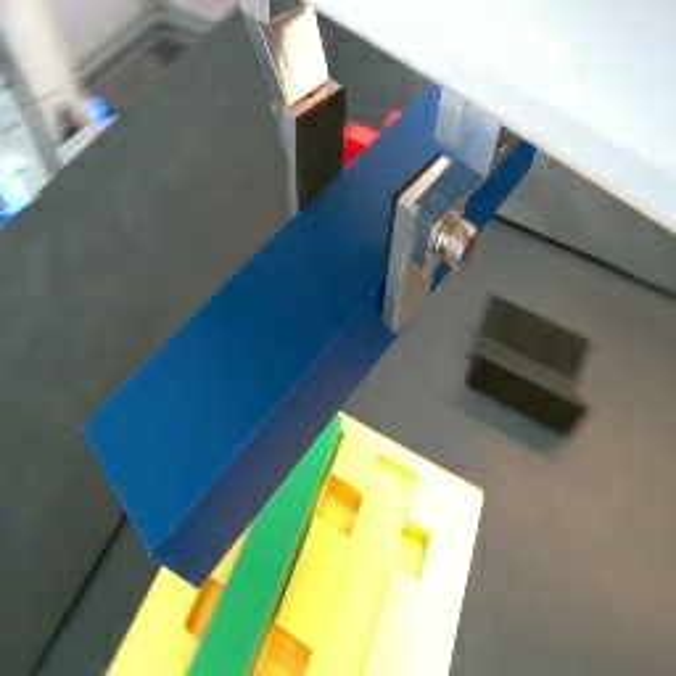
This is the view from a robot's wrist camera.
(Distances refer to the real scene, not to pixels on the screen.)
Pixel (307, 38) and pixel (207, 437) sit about 10.6 cm from each other.
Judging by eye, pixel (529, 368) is 48.8 cm from the camera.
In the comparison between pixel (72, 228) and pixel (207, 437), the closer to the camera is pixel (207, 437).
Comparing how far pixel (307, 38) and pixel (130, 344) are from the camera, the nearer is pixel (307, 38).
